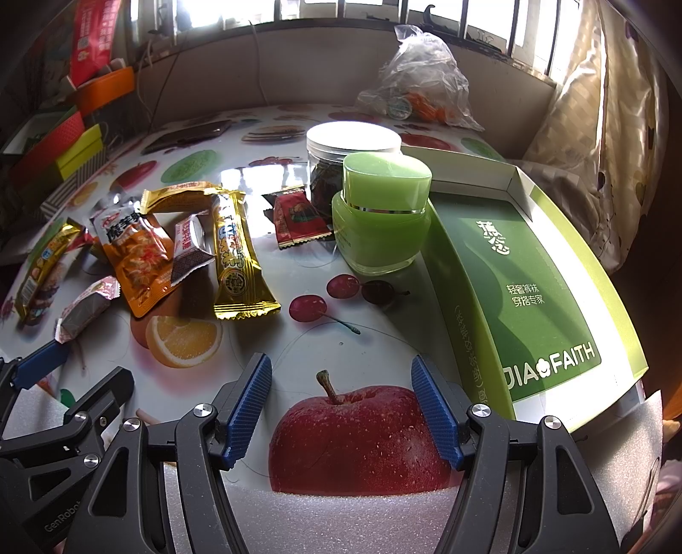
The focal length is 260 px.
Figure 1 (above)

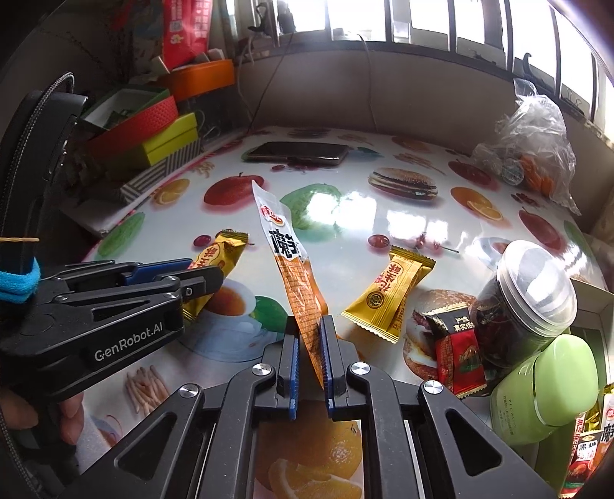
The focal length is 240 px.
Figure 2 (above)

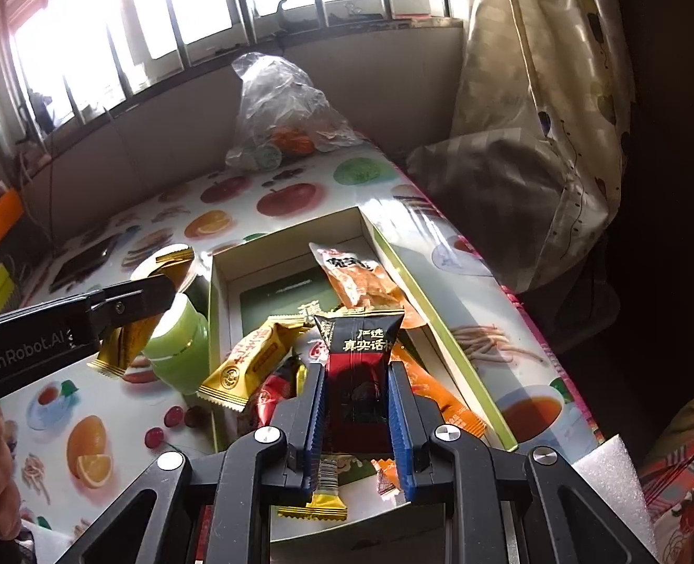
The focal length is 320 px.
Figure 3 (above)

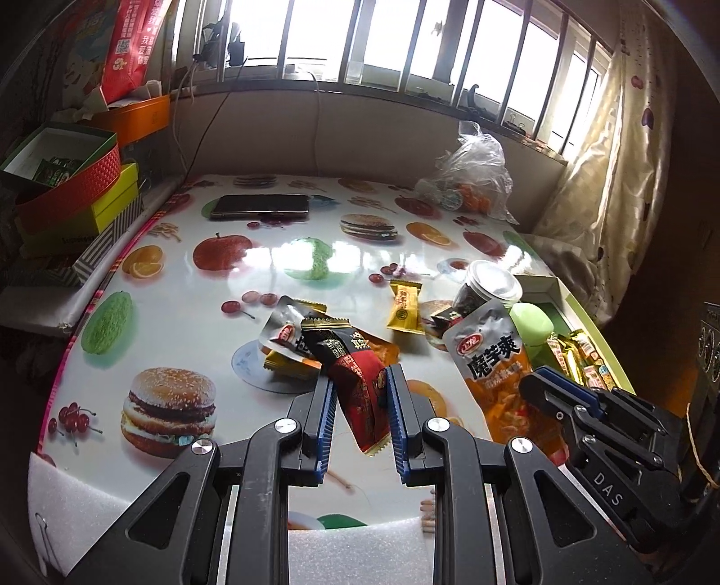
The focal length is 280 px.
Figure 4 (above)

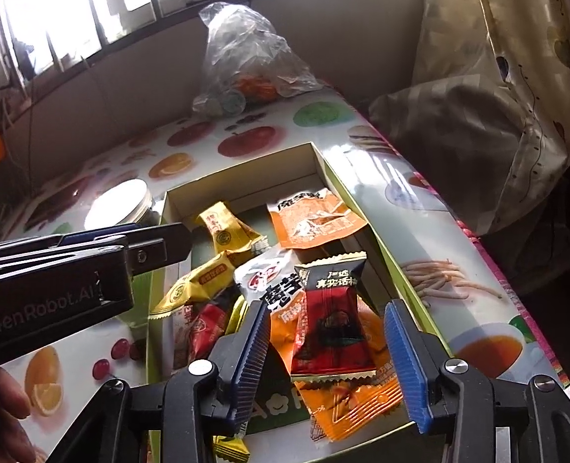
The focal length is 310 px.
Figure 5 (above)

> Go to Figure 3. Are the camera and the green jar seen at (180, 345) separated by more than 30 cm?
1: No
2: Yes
1
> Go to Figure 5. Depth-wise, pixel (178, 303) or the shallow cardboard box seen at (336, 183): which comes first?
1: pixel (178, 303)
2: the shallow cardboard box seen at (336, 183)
1
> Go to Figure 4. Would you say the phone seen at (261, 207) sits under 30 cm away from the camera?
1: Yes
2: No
2
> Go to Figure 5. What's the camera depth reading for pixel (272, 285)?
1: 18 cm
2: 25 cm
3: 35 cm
1
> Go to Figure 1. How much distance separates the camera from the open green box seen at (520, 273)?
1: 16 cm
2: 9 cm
1
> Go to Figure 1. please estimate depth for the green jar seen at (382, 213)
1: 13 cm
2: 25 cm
1
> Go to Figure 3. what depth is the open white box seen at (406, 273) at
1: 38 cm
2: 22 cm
2
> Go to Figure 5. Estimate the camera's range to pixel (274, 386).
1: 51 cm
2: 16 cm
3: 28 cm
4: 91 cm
2
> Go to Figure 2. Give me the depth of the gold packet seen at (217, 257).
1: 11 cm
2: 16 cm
2
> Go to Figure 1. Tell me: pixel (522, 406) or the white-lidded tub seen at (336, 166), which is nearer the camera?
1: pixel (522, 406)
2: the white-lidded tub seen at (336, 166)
1
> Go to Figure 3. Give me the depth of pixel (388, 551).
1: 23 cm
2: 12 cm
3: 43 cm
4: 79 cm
2
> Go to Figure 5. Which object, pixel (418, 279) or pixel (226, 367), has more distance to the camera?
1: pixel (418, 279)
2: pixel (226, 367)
1
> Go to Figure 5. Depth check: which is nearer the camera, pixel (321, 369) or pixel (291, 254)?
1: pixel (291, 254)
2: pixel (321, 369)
2
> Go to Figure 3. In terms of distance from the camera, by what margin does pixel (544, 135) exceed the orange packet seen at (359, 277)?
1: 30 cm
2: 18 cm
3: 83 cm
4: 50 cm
2
